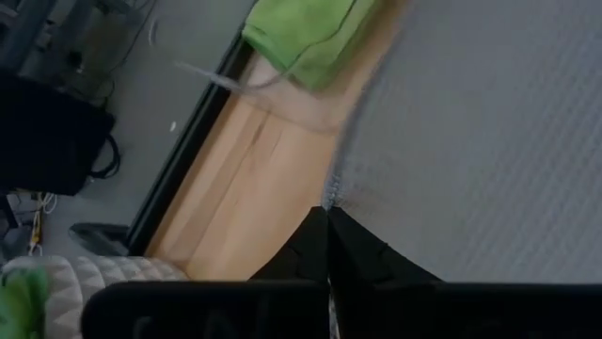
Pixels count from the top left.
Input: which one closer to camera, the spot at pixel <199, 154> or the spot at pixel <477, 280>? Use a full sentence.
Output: In this photo, of the spot at pixel <199, 154> and the spot at pixel <477, 280>, the one closer to the camera is the spot at pixel <477, 280>.
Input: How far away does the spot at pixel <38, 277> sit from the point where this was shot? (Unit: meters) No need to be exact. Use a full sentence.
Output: The image puts the spot at pixel <38, 277> at a depth of 0.20m.
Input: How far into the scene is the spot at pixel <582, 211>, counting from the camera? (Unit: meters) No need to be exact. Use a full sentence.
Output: Relative to the camera, the spot at pixel <582, 211> sits at a depth of 0.18m.
